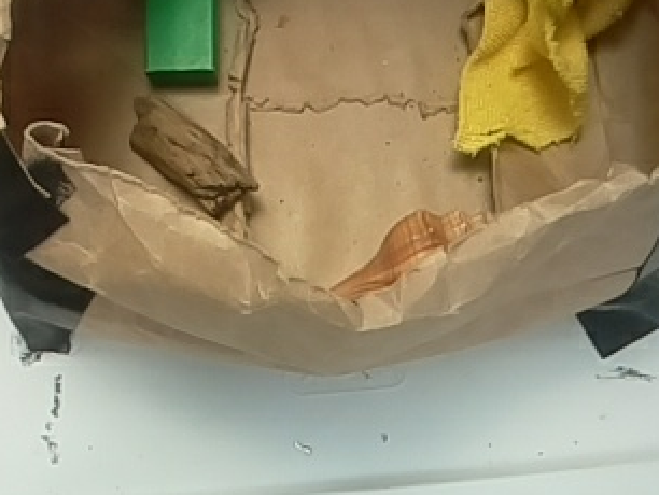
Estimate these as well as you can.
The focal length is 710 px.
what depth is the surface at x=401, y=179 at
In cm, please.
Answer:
roughly 30.9 cm
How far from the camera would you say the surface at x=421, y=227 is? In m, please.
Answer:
roughly 0.276 m
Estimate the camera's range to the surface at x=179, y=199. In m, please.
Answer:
roughly 0.291 m
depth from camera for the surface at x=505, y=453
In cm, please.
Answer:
roughly 28.6 cm
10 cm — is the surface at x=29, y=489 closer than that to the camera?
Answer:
no
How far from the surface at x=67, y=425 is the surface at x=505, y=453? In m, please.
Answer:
roughly 0.180 m
